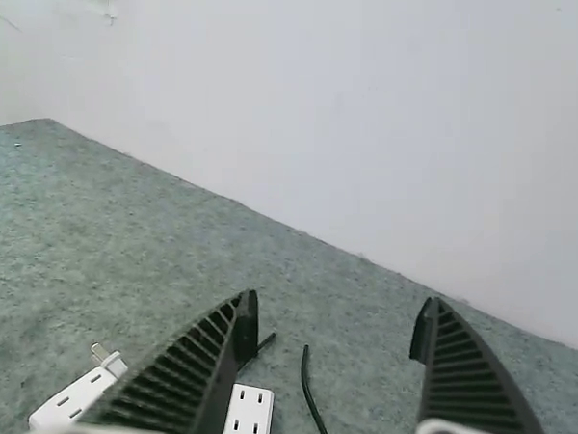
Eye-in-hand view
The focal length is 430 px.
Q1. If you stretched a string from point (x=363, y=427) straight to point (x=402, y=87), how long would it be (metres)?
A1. 0.324

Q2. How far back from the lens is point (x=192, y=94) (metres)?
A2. 0.575

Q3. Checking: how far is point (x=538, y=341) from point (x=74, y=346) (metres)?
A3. 0.436

